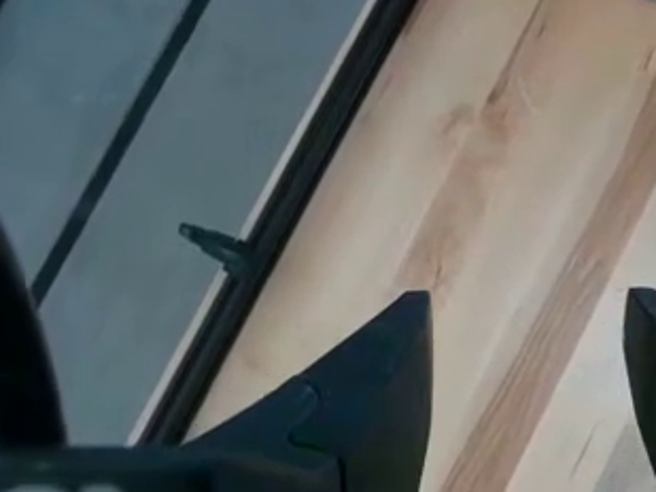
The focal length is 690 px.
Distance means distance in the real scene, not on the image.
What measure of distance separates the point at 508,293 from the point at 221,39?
1.680 metres

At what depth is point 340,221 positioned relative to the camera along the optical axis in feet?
1.634

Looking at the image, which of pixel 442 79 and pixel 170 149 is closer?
pixel 442 79

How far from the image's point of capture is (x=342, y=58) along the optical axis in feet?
1.696

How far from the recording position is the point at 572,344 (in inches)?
15.22

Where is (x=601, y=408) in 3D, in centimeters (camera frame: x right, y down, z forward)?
(15.3, 9.2, 36.9)

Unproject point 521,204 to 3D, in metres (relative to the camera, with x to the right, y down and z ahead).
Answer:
(0.123, -0.026, 0.424)

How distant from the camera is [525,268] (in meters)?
0.413

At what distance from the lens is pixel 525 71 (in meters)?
0.444

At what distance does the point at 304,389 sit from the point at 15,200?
7.674ft

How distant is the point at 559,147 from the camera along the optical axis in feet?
1.371

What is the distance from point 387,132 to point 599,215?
0.169 m

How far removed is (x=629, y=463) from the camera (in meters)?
0.355

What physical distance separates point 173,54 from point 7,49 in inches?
30.39

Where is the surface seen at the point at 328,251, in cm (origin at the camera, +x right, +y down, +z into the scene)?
(0.2, 0.3, 49.8)

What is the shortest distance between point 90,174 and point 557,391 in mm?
1887

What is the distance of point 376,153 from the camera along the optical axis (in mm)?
494

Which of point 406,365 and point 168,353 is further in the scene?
point 168,353

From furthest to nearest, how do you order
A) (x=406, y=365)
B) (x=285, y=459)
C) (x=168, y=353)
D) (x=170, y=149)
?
(x=170, y=149) > (x=168, y=353) > (x=406, y=365) > (x=285, y=459)

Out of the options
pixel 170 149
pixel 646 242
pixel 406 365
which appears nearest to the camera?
pixel 406 365

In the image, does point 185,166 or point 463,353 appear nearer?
point 463,353

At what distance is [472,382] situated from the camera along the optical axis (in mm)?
416
